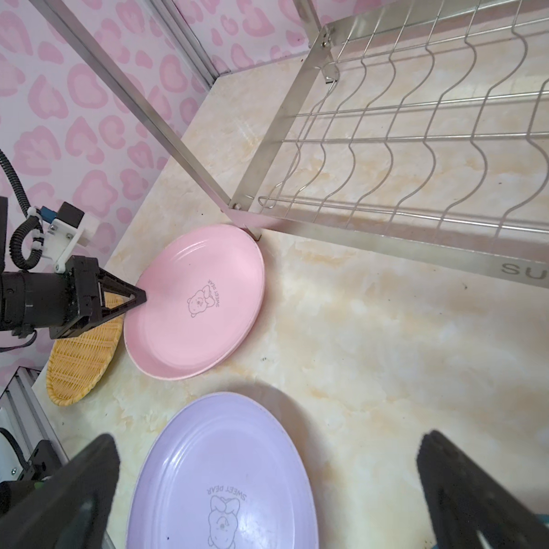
[request] lateral/vertical alignment correction for the lilac plate at pixel 223,487
No need to be exact.
[reply] Left: 4 cm and down: 21 cm
[request] For alignment with the rack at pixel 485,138, how much vertical motion in the tool frame does the gripper need? No need to be exact.
[reply] Up: 7 cm
[request] Is the pink plate at pixel 201,282 positioned to the left or right of the gripper in this frame?
[reply] Left
[request] Give the depth of the pink plate at pixel 201,282 relative to the camera. No need to be exact.
[reply] 43 cm
[request] Do you need to move left to be aligned with the rack?
[reply] No
[request] What depth does the camera see the rack at? No need to be exact.
[reply] 29 cm
[request] How far forward of the tool tip is the lilac plate at pixel 223,487, along the tool axis? No need to be exact.
[reply] 11 cm
